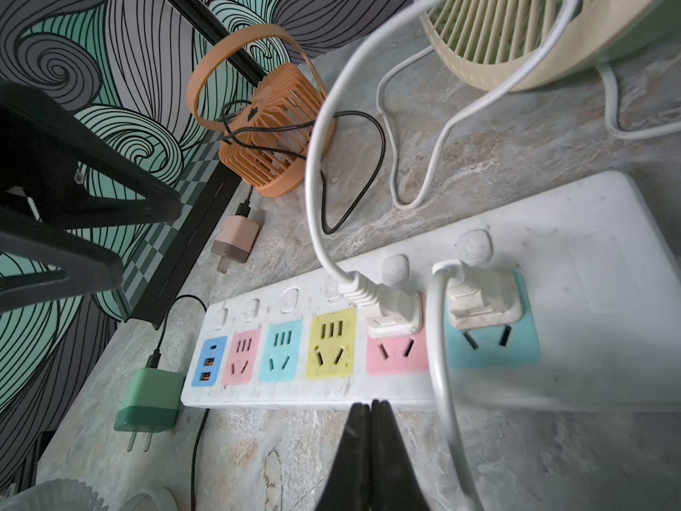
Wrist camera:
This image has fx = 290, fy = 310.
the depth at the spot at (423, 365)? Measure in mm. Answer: About 128 millimetres.
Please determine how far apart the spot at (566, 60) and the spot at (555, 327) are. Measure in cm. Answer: About 10.9 centimetres.
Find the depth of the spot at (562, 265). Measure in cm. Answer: About 10.4 centimetres.
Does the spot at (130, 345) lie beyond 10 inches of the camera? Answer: Yes.
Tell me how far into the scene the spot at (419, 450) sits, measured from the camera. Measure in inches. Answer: About 5.6 inches.
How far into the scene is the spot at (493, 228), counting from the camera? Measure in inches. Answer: About 5.1 inches.
